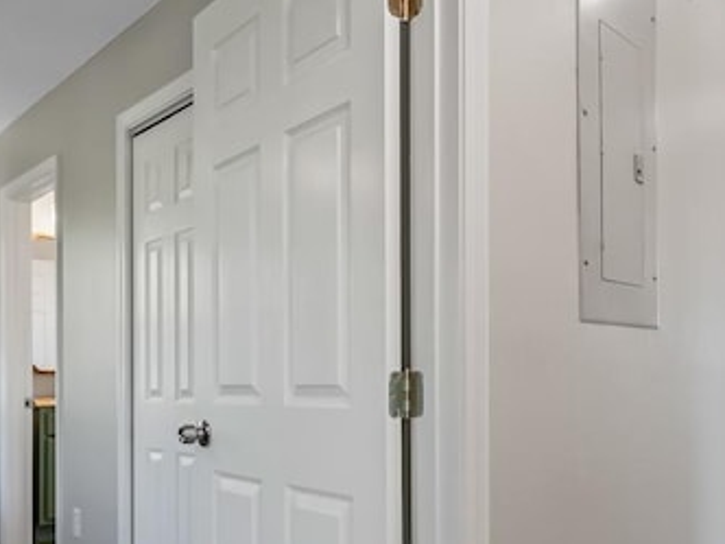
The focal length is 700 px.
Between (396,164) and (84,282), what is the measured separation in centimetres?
238

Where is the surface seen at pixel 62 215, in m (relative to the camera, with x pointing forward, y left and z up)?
(3.60, 1.37, 0.24)

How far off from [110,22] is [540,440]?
8.38ft

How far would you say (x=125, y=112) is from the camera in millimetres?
3051

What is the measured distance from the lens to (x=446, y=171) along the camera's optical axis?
4.27 ft

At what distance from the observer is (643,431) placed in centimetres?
167

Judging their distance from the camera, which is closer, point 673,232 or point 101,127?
point 673,232

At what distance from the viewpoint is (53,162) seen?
373 cm

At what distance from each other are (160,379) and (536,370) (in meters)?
1.69

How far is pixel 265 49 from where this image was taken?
1.79 m

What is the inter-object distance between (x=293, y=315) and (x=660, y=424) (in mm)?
997

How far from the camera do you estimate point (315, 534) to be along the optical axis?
1.45m

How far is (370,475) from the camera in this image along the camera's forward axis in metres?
1.34

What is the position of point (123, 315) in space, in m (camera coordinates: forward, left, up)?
(2.93, 0.91, -0.19)

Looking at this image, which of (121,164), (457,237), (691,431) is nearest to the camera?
(457,237)

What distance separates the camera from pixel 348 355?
1423mm

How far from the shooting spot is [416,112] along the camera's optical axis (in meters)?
1.37

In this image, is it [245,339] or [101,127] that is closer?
[245,339]

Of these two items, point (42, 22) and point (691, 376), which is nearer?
point (691, 376)

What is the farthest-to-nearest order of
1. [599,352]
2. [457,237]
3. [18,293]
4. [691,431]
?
[18,293] → [691,431] → [599,352] → [457,237]

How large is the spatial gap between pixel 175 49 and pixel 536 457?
6.89 feet

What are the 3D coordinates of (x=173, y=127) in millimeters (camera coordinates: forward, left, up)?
(2790, 664, 507)

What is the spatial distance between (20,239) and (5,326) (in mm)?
500
